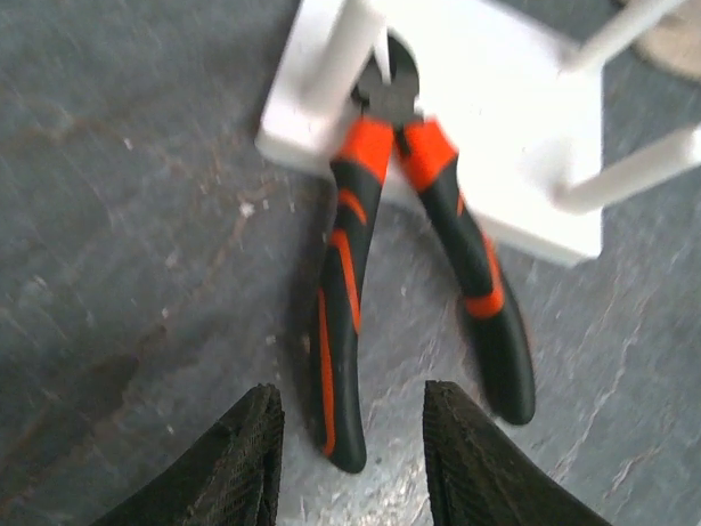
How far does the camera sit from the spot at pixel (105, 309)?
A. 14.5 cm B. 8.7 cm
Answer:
A
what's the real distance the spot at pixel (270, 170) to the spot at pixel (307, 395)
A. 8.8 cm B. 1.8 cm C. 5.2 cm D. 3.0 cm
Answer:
A
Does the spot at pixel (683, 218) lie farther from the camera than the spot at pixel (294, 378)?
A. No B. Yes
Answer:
B
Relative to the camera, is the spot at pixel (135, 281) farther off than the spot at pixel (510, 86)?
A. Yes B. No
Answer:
B
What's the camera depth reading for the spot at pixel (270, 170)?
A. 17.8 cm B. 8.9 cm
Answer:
A
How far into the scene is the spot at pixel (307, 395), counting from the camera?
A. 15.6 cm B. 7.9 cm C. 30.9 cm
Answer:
A
